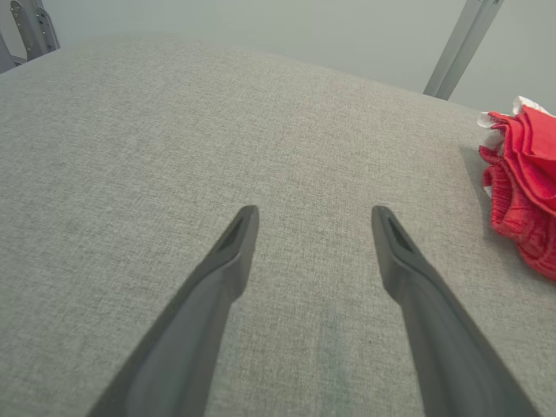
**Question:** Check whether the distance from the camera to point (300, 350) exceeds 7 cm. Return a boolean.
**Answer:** true

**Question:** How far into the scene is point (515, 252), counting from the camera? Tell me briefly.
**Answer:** Point (515, 252) is at a depth of 17.2 cm.

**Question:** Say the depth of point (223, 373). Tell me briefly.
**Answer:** Point (223, 373) appears at a camera distance of 12.4 cm.

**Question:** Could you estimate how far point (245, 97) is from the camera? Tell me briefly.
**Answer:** Point (245, 97) lies at roughly 26.6 cm from the camera.

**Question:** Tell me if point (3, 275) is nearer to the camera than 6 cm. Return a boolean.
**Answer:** false

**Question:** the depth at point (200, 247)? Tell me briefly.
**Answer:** The distance from the camera to point (200, 247) is 15.8 cm.

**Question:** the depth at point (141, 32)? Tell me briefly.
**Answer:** In camera coordinates, point (141, 32) has a depth of 38.1 cm.

